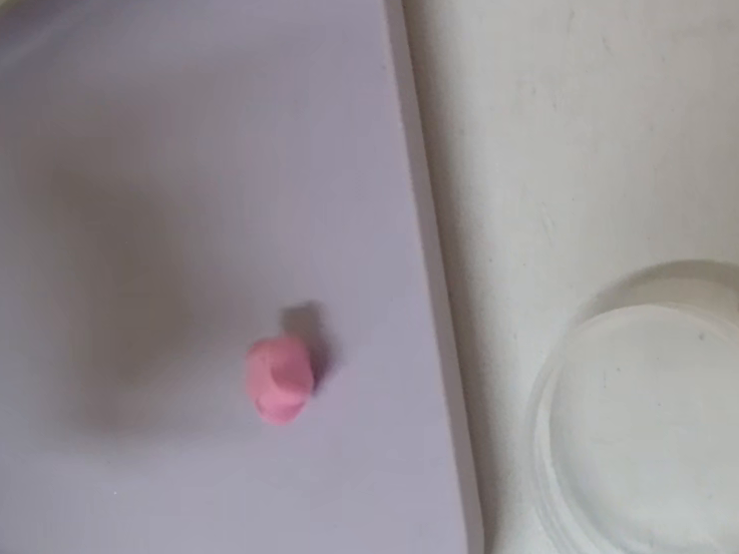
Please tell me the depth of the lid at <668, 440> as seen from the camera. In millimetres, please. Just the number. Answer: 143
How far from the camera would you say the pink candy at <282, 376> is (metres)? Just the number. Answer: 0.21
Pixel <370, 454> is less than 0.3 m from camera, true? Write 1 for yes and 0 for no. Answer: 1
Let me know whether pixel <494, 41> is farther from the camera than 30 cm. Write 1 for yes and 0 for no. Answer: 0
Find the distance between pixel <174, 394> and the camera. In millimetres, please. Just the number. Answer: 270
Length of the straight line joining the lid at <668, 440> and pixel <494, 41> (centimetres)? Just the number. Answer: 10
